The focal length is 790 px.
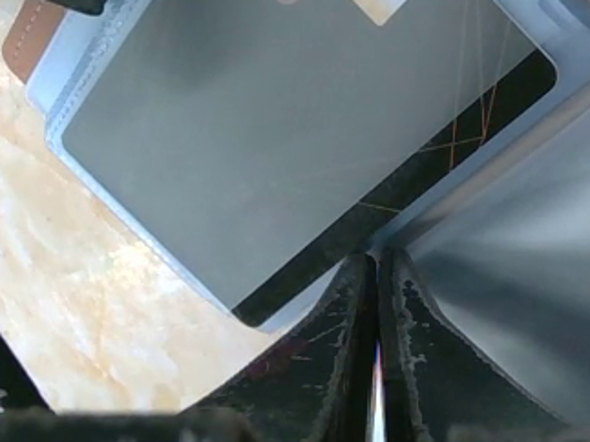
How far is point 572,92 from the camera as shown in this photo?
10.9 cm

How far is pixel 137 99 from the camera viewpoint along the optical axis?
0.477 feet

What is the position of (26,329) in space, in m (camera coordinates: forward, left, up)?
(0.227, 0.071, -0.029)

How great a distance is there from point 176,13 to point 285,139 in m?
0.028

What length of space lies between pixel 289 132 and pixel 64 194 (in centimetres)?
7.9

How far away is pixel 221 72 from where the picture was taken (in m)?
0.134

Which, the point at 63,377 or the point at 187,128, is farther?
the point at 63,377

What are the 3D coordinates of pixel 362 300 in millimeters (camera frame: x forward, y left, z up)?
(116, -10, -11)

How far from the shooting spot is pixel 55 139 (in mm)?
161

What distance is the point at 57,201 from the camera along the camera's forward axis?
194 mm

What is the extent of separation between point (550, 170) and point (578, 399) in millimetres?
42

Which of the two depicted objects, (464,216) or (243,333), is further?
(243,333)

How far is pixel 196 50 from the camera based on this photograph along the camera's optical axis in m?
0.134

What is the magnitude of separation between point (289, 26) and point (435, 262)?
0.157ft

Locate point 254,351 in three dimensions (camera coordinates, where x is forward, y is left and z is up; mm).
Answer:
(186, 8, -29)

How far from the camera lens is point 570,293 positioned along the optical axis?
0.420 feet

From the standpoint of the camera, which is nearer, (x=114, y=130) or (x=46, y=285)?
(x=114, y=130)

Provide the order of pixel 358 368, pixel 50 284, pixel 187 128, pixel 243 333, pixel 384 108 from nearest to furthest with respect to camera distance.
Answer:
pixel 358 368 < pixel 384 108 < pixel 187 128 < pixel 243 333 < pixel 50 284

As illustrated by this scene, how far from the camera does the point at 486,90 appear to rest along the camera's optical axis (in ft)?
0.370

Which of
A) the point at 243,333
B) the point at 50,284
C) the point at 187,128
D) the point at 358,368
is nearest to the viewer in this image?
the point at 358,368

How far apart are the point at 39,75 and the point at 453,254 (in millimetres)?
88

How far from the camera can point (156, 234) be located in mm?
160

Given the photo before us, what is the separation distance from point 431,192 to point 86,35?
0.226ft
